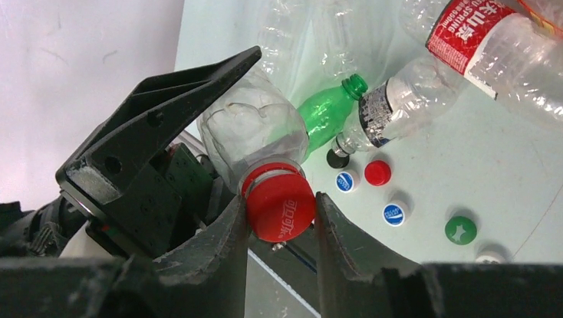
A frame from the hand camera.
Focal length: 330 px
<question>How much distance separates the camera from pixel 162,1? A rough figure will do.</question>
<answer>Roughly 27 in.</answer>
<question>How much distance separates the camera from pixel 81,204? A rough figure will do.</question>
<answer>Roughly 6 in.</answer>
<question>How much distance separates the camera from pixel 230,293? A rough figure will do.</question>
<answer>Roughly 4 in.</answer>
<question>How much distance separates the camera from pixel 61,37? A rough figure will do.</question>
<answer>Roughly 23 in.</answer>
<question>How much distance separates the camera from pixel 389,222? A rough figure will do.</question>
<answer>Roughly 16 in.</answer>
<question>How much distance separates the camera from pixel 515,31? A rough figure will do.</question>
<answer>Roughly 11 in.</answer>
